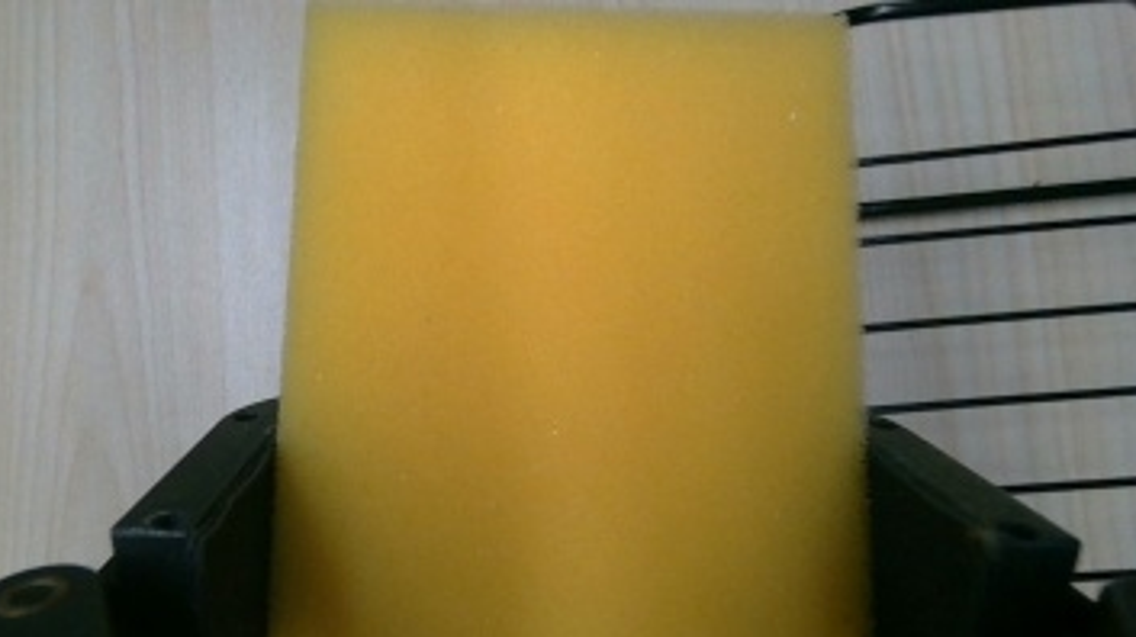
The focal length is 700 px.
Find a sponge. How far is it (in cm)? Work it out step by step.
Location: (571, 384)
Edges: (284, 387), (857, 387)
Size in the image = 857 − 284 = 573 px
True size ≈ 5.9 cm
Depth = focal length × true size / size in the image = 700 × 5.9 / 573 = 7.2 cm
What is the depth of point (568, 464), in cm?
6.7
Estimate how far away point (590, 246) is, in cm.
6.9
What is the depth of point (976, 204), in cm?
17.9
